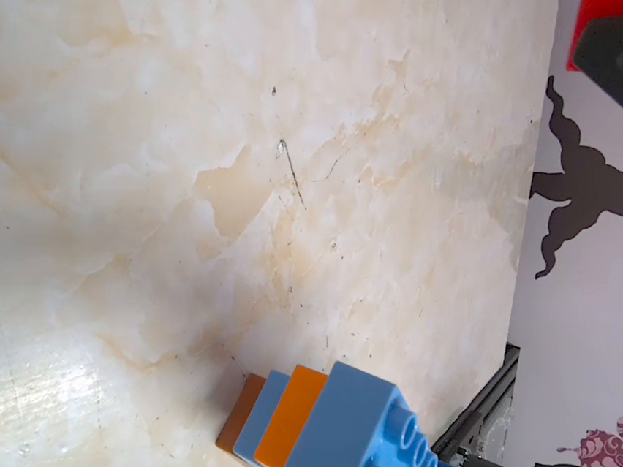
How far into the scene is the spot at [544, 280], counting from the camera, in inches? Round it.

27

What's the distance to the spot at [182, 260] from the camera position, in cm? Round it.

16

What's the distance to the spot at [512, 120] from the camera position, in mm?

514

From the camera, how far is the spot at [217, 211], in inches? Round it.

7

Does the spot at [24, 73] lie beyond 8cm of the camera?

Yes

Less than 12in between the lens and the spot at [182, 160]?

Yes

